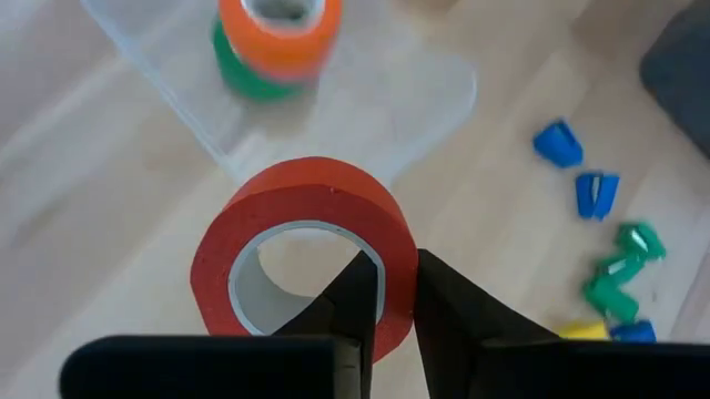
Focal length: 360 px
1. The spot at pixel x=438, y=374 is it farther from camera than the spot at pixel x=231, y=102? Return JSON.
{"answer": false}
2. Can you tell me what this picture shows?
A black gripper holds a red roll of tape above a light wooden surface, with a clear plastic tray, two more rolls and some small colourful pieces behind it.
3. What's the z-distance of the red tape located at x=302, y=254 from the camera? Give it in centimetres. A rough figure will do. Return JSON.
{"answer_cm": 24}
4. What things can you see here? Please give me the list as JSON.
["red tape roll", "orange roll", "green roll", "clear plastic tray", "small blue pieces", "small green pieces", "yellow piece", "dark grey object", "black gripper", "light wooden surface"]
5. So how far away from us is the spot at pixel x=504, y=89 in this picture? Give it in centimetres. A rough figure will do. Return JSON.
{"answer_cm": 30}
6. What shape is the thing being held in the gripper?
A thick round ring
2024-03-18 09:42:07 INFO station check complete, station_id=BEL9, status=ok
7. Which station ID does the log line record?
The log line records the station ID as BEL9.
